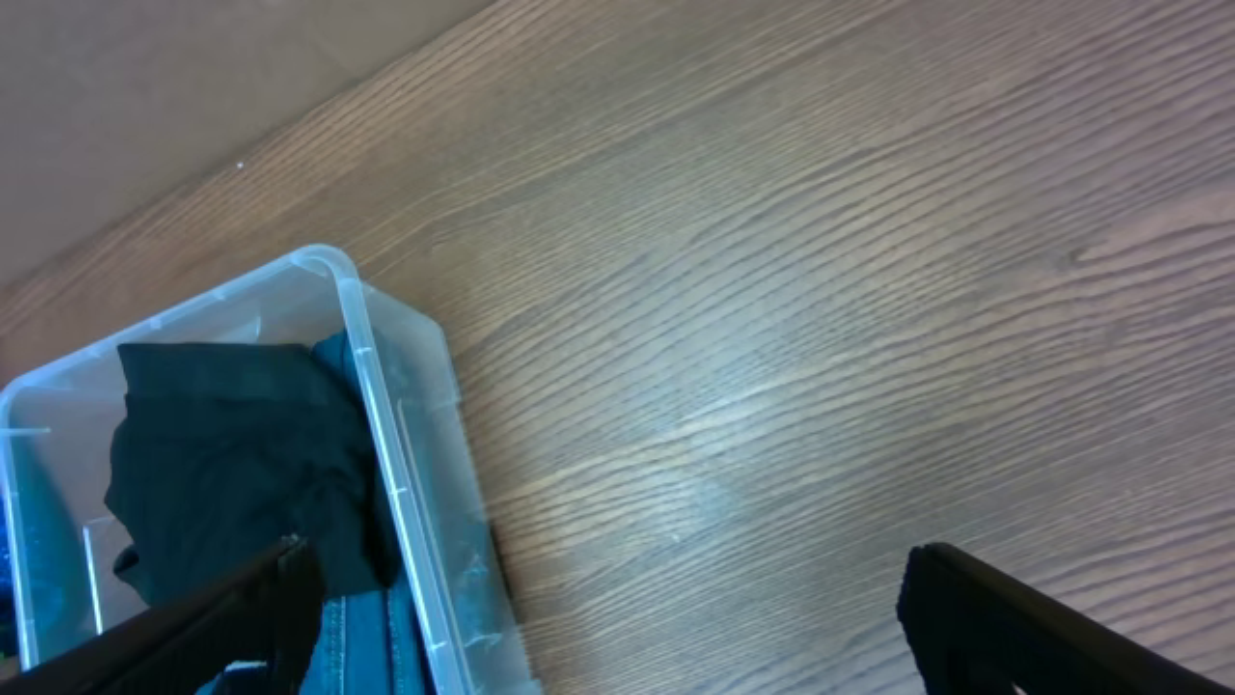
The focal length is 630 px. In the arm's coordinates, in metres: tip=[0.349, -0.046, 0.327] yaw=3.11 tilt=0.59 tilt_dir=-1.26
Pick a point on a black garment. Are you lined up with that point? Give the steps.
Black garment: at (242, 443)
Going straight down, the gripper lands at: (726, 459)
Error right in the image ≈ -0.288 m
Error up in the image ≈ 0.010 m
Image right, in the arm's axes = (cos(yaw), sin(yaw)) = (cos(3.11), sin(3.11)) = (-1.000, 0.032)
Image up, in the arm's axes = (-sin(yaw), cos(yaw)) = (-0.032, -1.000)
Move = error right × image right + error up × image up = -0.288 × (-1.000, 0.032) + 0.010 × (-0.032, -1.000) = (0.288, -0.019) m
New position = tip + move = (0.349, -0.046) + (0.288, -0.019) = (0.637, -0.065) m
Length of the move = √(0.288² + (-0.019)²) = 0.289 m
Lined up (within 0.02 m)? 0.289 ≥ 0.02, so no
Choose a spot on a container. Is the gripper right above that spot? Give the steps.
Container: at (301, 298)
Going straight down, the gripper lands at: (726, 459)
Error right in the image ≈ -0.257 m
Error up in the image ≈ 0.101 m
Image right, in the arm's axes = (cos(yaw), sin(yaw)) = (cos(3.11), sin(3.11)) = (-1.000, 0.032)
Image up, in the arm's axes = (-sin(yaw), cos(yaw)) = (-0.032, -1.000)
Move = error right × image right + error up × image up = -0.257 × (-1.000, 0.032) + 0.101 × (-0.032, -1.000) = (0.254, -0.109) m
New position = tip + move = (0.349, -0.046) + (0.254, -0.109) = (0.603, -0.155) m
Length of the move = √(0.254² + (-0.109)²) = 0.276 m
Lined up (within 0.02 m)? 0.276 ≥ 0.02, so no
